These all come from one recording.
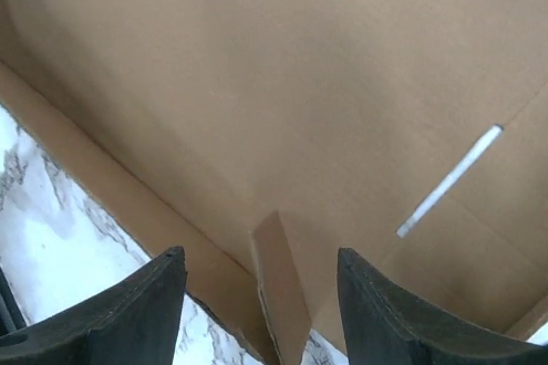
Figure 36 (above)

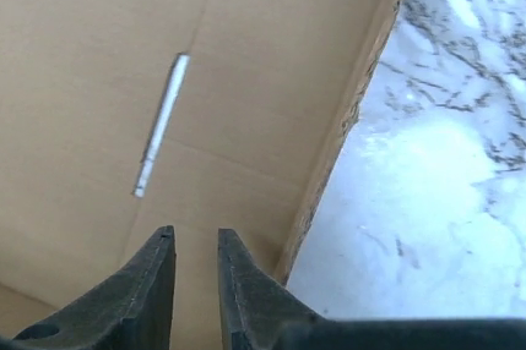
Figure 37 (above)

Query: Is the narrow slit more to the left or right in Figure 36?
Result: right
